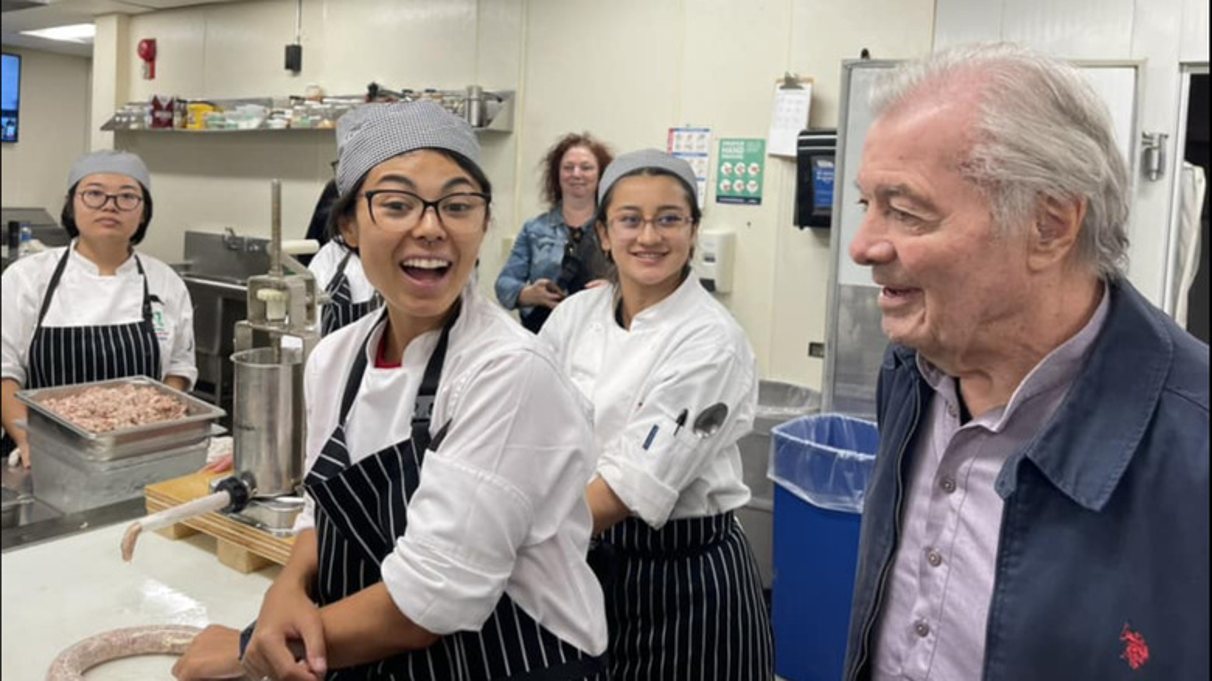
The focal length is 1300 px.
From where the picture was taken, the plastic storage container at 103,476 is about 2.53m away.
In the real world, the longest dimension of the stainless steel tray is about 0.35m.
